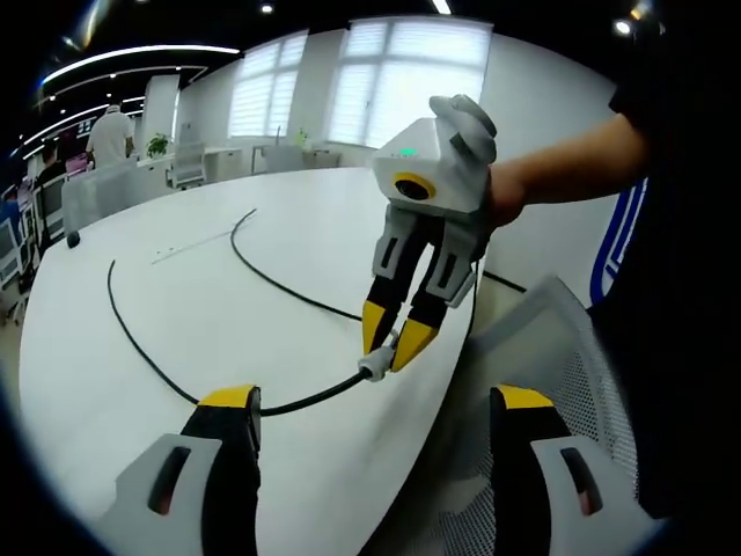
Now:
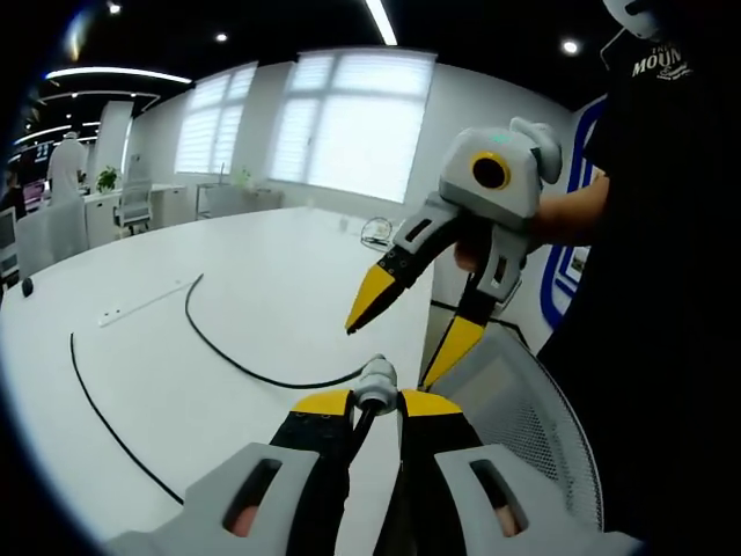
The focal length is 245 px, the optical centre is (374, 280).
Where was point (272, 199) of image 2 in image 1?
[330, 159]
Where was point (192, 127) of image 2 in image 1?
[245, 94]
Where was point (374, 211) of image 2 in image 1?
hidden
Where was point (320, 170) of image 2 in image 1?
[379, 133]
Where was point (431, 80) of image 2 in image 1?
[488, 50]
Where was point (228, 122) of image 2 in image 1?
[282, 87]
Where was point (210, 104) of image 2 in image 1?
[261, 72]
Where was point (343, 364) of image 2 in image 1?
hidden
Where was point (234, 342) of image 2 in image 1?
[287, 276]
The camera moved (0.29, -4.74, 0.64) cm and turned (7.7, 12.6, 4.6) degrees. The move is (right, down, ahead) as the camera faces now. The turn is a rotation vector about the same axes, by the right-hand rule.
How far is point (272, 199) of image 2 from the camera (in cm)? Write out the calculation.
Same point in image 1: (330, 159)
Lens distortion: too large to triangulate
Estimated depth ≈ 272.2 cm
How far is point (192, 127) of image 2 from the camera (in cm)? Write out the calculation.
Same point in image 1: (245, 94)
Lens distortion: too large to triangulate
Estimated depth ≈ 291.6 cm
